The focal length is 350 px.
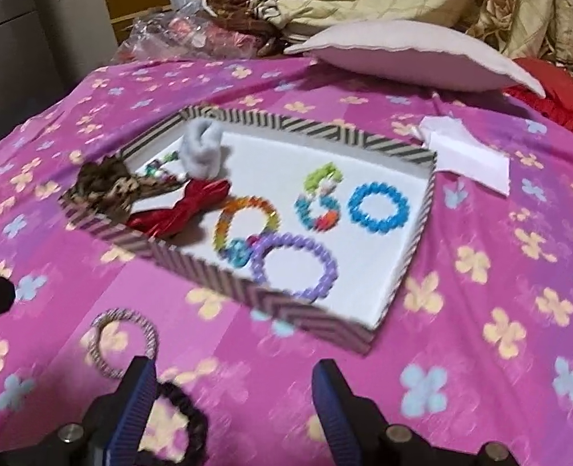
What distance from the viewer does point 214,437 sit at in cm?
17.6

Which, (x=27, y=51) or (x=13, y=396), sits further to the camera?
(x=27, y=51)

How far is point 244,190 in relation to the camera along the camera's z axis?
34.7 cm

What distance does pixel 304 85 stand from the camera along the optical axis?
587 mm

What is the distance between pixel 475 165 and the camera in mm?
353

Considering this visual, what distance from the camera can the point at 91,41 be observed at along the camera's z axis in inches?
52.18

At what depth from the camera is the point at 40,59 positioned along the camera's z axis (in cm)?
107.1

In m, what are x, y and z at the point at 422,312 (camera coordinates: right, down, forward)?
(0.099, 0.054, 0.233)

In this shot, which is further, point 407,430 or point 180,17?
point 180,17

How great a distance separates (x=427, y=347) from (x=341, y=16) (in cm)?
85.1

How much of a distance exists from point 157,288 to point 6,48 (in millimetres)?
1389

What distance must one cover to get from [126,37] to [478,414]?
1.66 meters

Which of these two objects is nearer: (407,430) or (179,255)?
(407,430)

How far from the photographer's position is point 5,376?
0.639ft

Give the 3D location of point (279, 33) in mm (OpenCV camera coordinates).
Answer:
(2, -555, 861)

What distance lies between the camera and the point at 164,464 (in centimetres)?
15.7

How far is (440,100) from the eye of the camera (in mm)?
490

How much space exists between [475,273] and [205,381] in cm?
22.5

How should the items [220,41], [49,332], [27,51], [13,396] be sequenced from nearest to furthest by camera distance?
[13,396] → [49,332] → [220,41] → [27,51]

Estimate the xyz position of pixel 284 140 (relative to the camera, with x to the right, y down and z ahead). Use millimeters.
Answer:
(0, -112, 413)

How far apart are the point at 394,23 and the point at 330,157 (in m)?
0.34

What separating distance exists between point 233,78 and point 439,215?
0.50m

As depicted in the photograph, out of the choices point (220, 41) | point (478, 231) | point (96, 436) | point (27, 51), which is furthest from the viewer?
point (27, 51)
